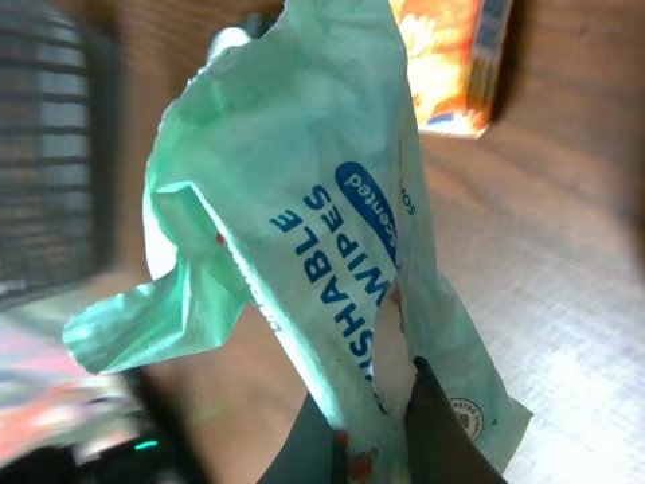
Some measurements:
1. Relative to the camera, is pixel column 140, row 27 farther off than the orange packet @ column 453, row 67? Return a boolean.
True
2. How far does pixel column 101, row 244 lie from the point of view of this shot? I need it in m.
0.616 m.
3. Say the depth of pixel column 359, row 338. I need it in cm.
7.4 cm.
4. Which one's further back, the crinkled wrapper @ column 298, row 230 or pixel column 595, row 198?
Pixel column 595, row 198.
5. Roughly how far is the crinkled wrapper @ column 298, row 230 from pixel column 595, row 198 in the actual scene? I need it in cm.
11.7 cm.
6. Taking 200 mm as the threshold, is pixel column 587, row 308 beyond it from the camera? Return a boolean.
False
